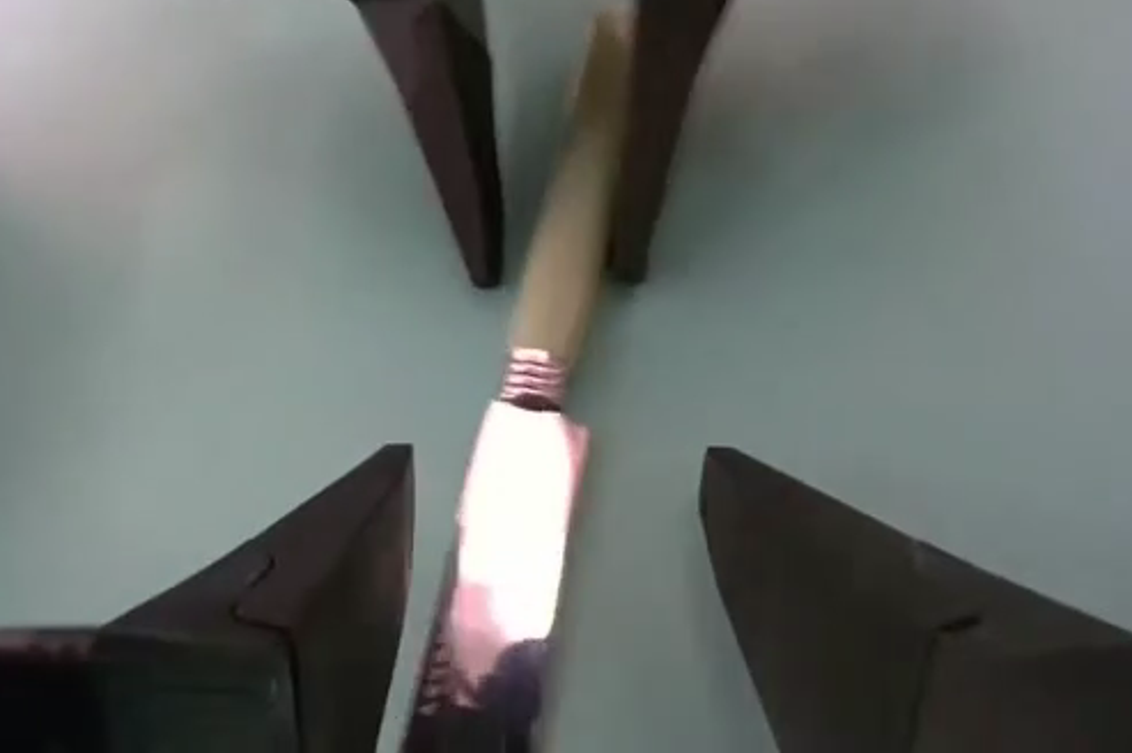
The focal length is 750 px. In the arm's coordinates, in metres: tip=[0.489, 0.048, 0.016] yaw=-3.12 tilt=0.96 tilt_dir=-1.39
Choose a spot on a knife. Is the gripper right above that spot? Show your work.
Knife: pixel (478, 682)
Spot straight below the gripper: (578, 519)
Gap right in the image: about -0.018 m
Gap up in the image: about -0.025 m
Image right, in the arm's axes = (cos(yaw), sin(yaw)) = (cos(-3.12), sin(-3.12)) = (-1.000, -0.022)
Image up, in the arm's axes = (-sin(yaw), cos(yaw)) = (0.022, -1.000)
Move = gap right * image right + gap up * image up = -0.018 * (-1.000, -0.022) + (-0.025) * (0.022, -1.000) = (0.017, 0.025) m
New position = tip + move = (0.489, 0.048) + (0.017, 0.025) = (0.506, 0.073) m
Distance to move = sqrt(0.017^2 + 0.025^2) = 0.030 m
Lined up (within 0.02 m)? 0.030 >= 0.02, so no
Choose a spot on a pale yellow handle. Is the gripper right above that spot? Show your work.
Pale yellow handle: pixel (570, 237)
Spot straight below the gripper: (578, 519)
Gap right in the image: about 0.003 m
Gap up in the image: about 0.055 m
Image right, in the arm's axes = (cos(yaw), sin(yaw)) = (cos(-3.12), sin(-3.12)) = (-1.000, -0.022)
Image up, in the arm's axes = (-sin(yaw), cos(yaw)) = (0.022, -1.000)
Move = gap right * image right + gap up * image up = 0.003 * (-1.000, -0.022) + 0.055 * (0.022, -1.000) = (-0.002, -0.055) m
New position = tip + move = (0.489, 0.048) + (-0.002, -0.055) = (0.487, -0.007) m
Distance to move = sqrt((-0.002)^2 + (-0.055)^2) = 0.055 m
Lined up (within 0.02 m)? 0.055 >= 0.02, so no
